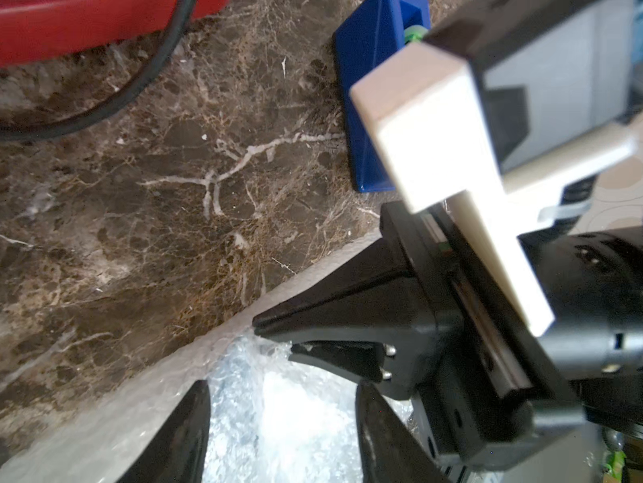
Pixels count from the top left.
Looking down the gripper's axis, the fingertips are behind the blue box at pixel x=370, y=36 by 8.6in.
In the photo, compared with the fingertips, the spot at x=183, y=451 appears lower.
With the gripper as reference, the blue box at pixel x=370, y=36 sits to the right.
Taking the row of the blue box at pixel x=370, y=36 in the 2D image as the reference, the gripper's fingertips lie below it.
